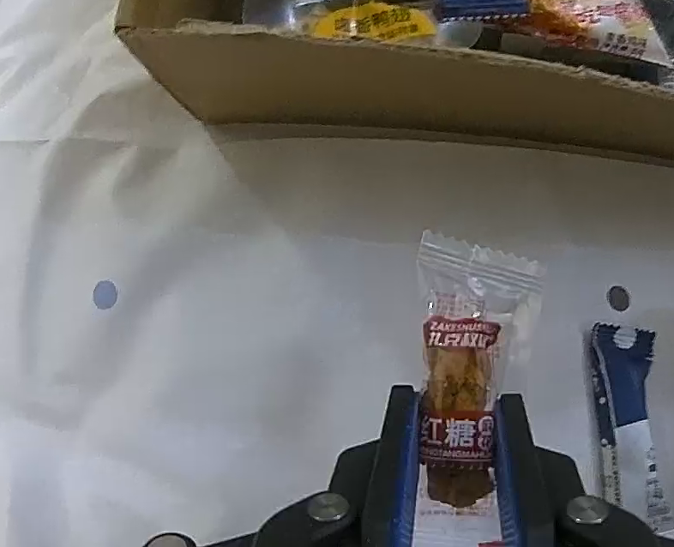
* **deeper object, point (130,405) vs point (355,518):** point (130,405)
* **point (355,350) distance to camera:** 181 mm
* **point (209,460) z distance from camera:** 170 mm
